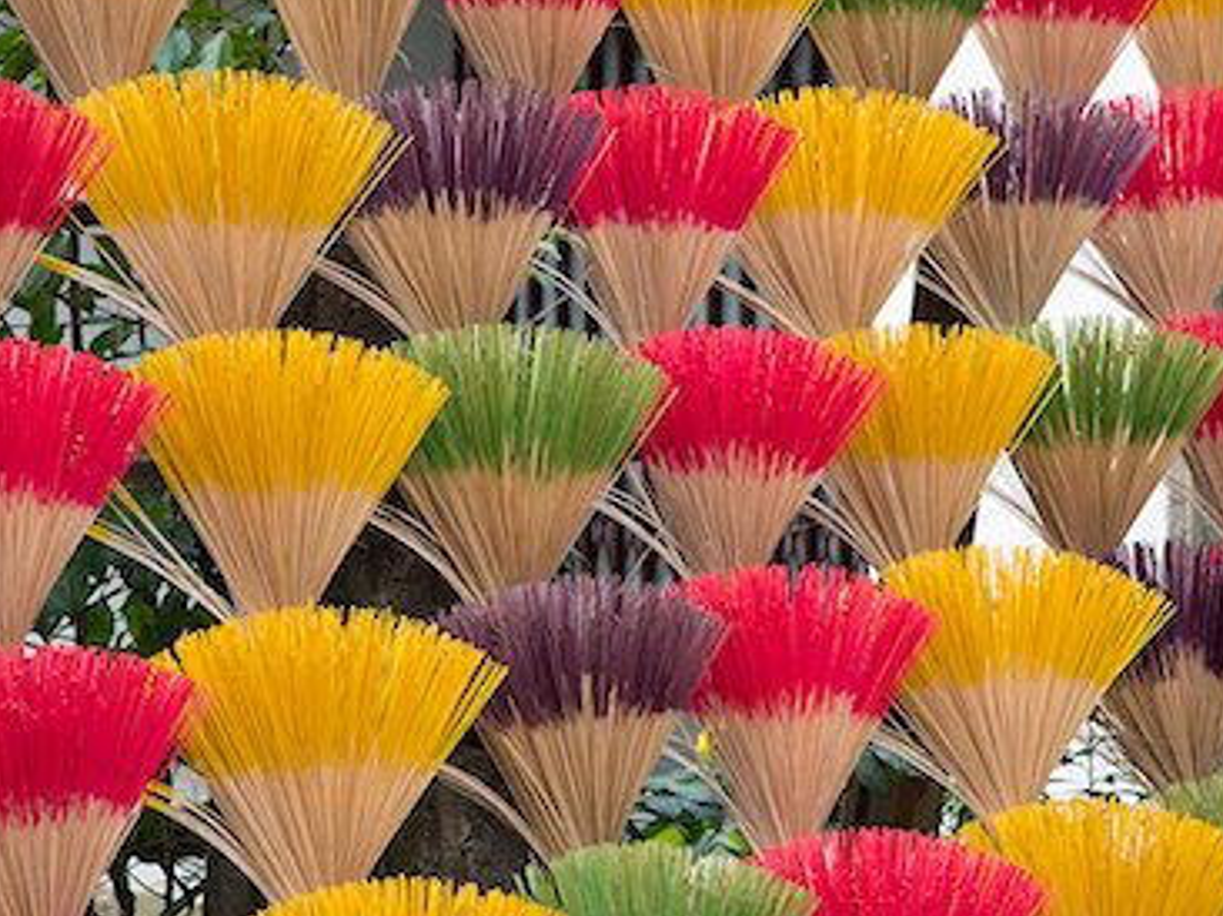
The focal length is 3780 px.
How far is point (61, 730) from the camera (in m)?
3.705
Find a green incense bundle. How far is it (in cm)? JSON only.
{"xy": [1111, 422], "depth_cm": 446.5}
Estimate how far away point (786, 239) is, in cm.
441.0
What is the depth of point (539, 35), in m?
4.388
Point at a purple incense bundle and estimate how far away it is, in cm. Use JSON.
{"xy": [586, 697], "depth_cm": 395.8}
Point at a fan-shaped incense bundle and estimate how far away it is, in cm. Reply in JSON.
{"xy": [322, 737], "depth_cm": 384.0}
